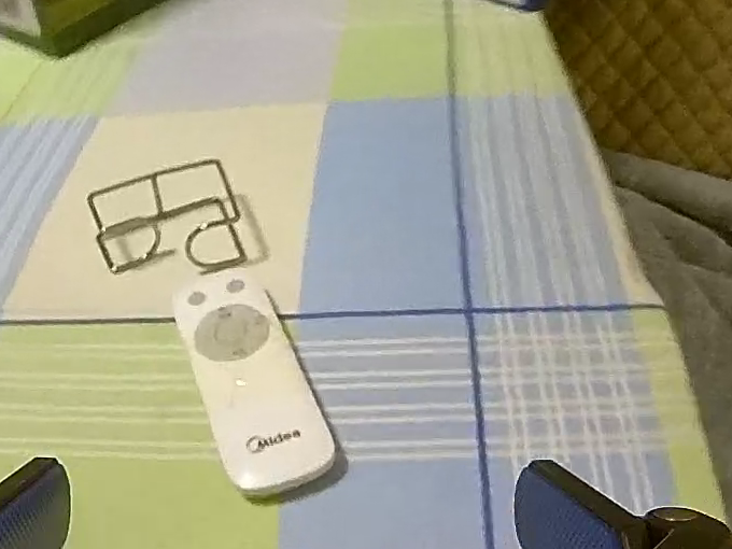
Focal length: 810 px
Q: How wide is the small white remote, for grasping purposes? In cm, please. Answer in JSON.
A: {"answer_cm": 4}
Q: From where this photo was taken, how far away is the small white remote? In cm, please. Answer in JSON.
A: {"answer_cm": 30}
Q: Judging from the image, how far is the quilted cushion near column 728, row 40 from the small white remote near column 268, row 424? In cm, please. Answer in JSON.
A: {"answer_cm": 59}
